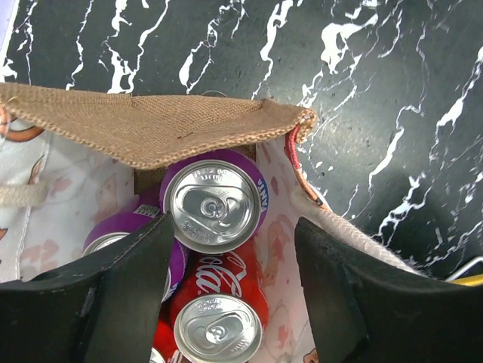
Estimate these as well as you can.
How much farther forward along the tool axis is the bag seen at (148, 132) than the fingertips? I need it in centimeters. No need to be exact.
Approximately 5 centimeters.
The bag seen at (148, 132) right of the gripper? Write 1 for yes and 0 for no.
0
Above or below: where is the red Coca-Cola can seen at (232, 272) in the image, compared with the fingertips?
In the image, the red Coca-Cola can seen at (232, 272) is below the fingertips.
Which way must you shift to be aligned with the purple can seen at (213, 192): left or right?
Should be left.
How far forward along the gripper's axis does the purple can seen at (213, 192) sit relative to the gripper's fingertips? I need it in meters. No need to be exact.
Estimated 0.02 meters.
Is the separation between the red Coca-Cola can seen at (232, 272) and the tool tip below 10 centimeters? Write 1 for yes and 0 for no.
1
